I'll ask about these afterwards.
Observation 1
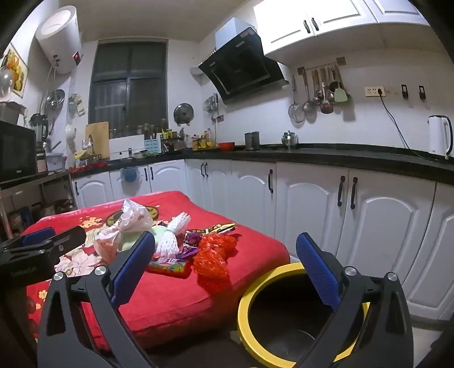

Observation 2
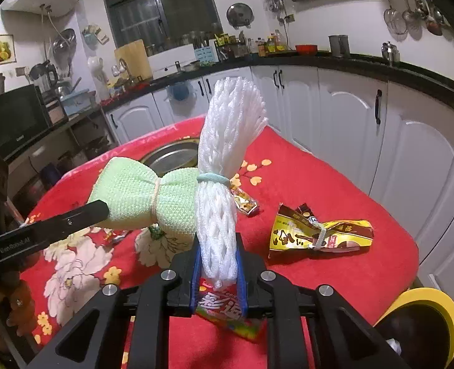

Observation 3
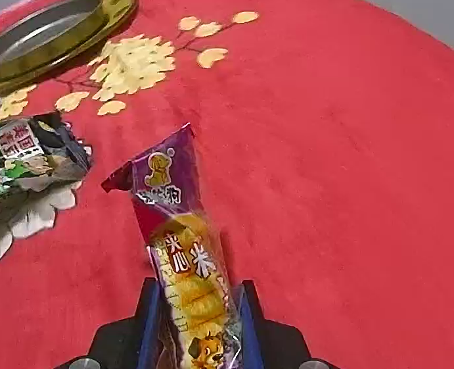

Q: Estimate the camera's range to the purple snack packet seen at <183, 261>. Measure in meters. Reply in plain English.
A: I'd estimate 0.11 m.
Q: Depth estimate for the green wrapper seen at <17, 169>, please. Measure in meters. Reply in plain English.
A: 0.18 m or so.
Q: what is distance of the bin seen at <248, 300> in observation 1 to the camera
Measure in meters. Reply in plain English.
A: Roughly 0.28 m.
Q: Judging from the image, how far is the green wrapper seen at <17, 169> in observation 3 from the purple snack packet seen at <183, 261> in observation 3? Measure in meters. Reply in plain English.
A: That's roughly 0.11 m.
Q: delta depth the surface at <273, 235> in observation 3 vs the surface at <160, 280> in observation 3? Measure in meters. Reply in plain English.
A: 0.03 m, approximately.
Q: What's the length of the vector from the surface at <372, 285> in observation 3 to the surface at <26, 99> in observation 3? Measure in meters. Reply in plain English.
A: I'd say 0.25 m.
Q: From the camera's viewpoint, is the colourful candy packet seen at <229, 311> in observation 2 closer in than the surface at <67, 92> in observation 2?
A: Yes
